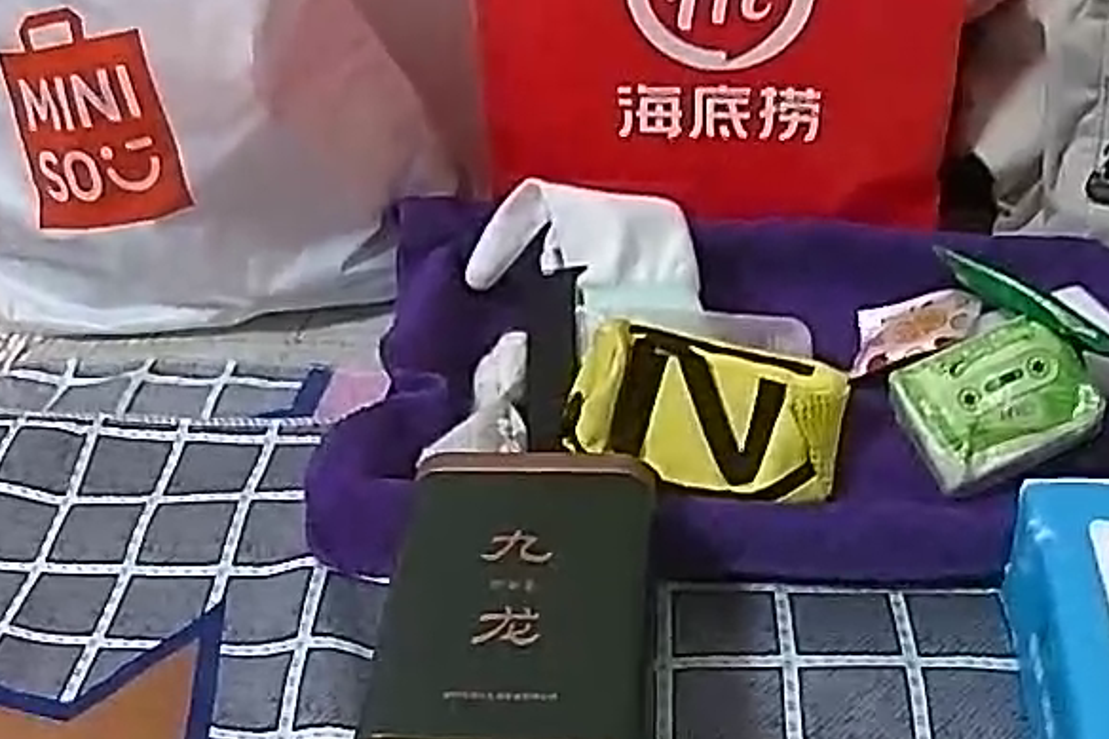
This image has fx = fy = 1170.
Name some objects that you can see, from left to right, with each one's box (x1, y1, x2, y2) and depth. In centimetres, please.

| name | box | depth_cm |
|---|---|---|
| yellow and black package | [566, 319, 849, 503] | 45.9 |
| green wipes pack | [889, 317, 1105, 498] | 45.0 |

